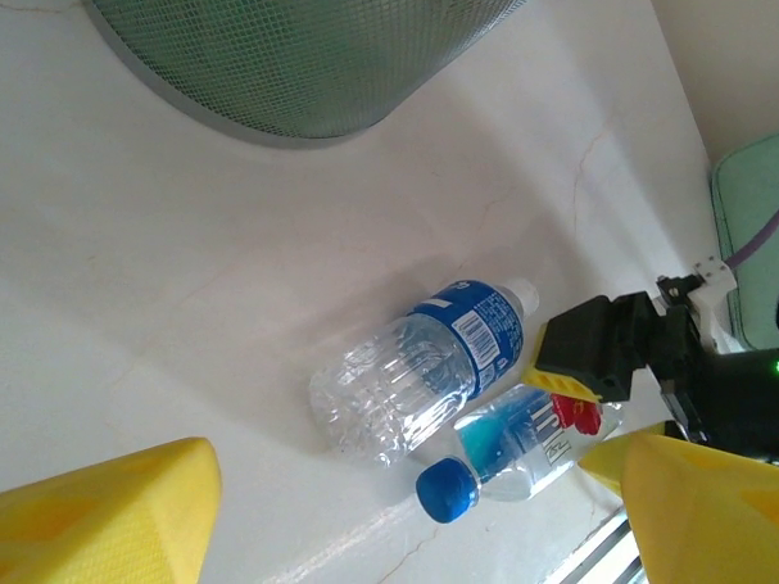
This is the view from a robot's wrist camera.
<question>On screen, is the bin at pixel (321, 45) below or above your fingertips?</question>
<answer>Above</answer>
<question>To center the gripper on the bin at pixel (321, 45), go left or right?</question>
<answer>Left</answer>
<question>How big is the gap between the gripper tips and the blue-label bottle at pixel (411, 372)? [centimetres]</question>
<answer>Approximately 16.6 centimetres</answer>
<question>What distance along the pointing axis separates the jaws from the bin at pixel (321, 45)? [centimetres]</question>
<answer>Approximately 16.5 centimetres</answer>
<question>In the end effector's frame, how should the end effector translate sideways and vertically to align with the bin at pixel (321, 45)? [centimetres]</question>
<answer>Left: 4.1 centimetres, up: 6.7 centimetres</answer>
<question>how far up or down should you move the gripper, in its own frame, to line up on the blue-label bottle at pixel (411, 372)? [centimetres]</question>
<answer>Down: 8.5 centimetres</answer>
